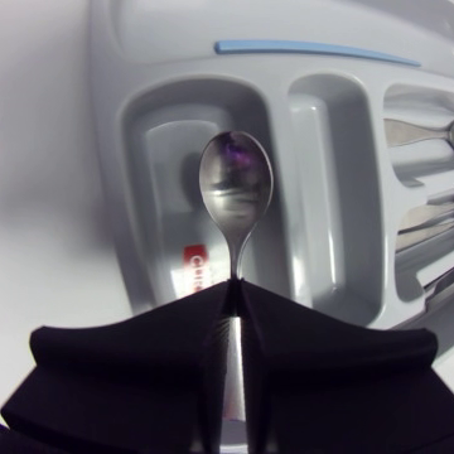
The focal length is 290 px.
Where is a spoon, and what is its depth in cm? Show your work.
Position in the image: (233, 164)
Endpoints: (209, 211), (272, 193)
Apparent size = sqrt((272 - 209)^2 + (211 - 193)^2) = 66 px
Real size ≈ 2.5 cm
Distance from the camera = focal length * real size / apparent size = 290 * 2.5 / 66 = 11.0 cm
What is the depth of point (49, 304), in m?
0.121
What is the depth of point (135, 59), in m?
0.122
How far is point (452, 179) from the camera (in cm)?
17.3
